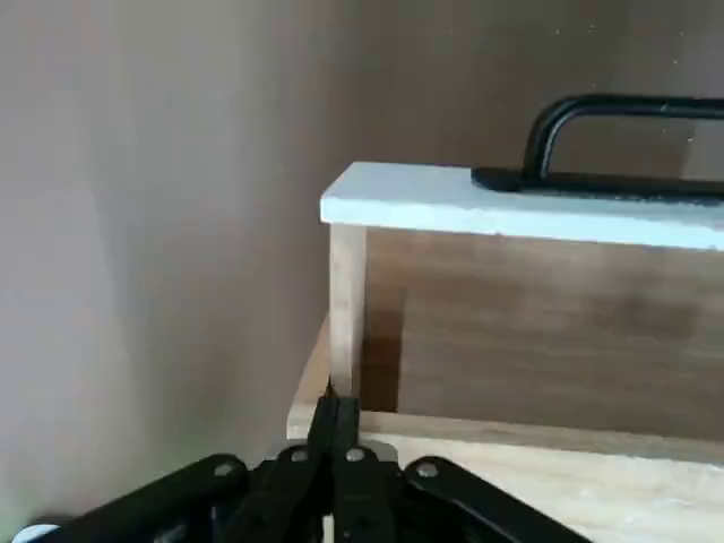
What depth would a depth sensor at the camera report for the surface at (367, 498)? 8.7 centimetres
So how far away from us is the surface at (484, 291) in this picture? 19.3 centimetres
I need to know which is nearer the camera, the surface at (462, 380) or the surface at (63, 389). The surface at (462, 380)
Kindly provide the distance between the surface at (63, 389) and the surface at (492, 450). 45.0 centimetres
Depth of the surface at (492, 450) from the viewer? 16.1 centimetres
Tell which is farther away: the surface at (181, 438) or the surface at (48, 233). The surface at (181, 438)
